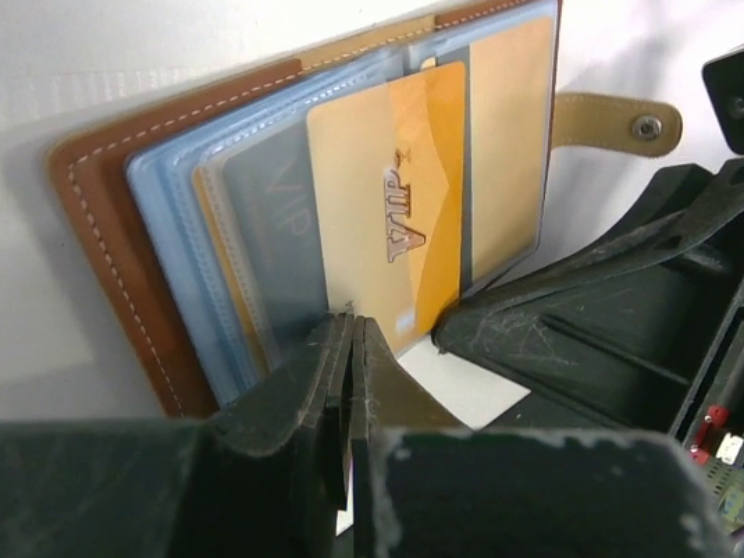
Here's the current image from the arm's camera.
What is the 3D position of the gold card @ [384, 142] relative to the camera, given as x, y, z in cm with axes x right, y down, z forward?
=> (0.4, -2.7, 13.2)
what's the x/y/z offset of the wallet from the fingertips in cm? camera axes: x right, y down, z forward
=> (0.2, -3.6, -1.9)
